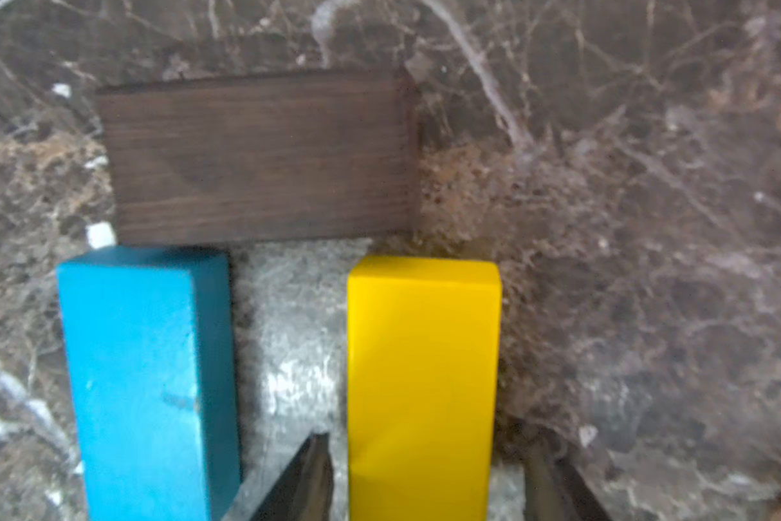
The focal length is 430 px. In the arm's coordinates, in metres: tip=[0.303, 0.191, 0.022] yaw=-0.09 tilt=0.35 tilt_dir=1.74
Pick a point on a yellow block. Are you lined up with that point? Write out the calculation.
Yellow block: at (424, 362)
Going straight down, the gripper lands at: (428, 460)
Error right in the picture ≈ 0.000 m
Error up in the picture ≈ 0.025 m
Picture right, in the arm's axes = (cos(yaw), sin(yaw)) = (cos(-0.09), sin(-0.09)) = (0.996, -0.090)
Picture up, in the arm's axes = (-sin(yaw), cos(yaw)) = (0.090, 0.996)
Move = error right × picture right + error up × picture up = 0.000 × (0.996, -0.090) + 0.025 × (0.090, 0.996) = (0.002, 0.025) m
Target = tip + move = (0.303, 0.191) + (0.002, 0.025) = (0.305, 0.216) m
Length of the move = √(0.002² + 0.025²) = 0.025 m
Lined up (within 0.02 m)? 0.025 ≥ 0.02, so no
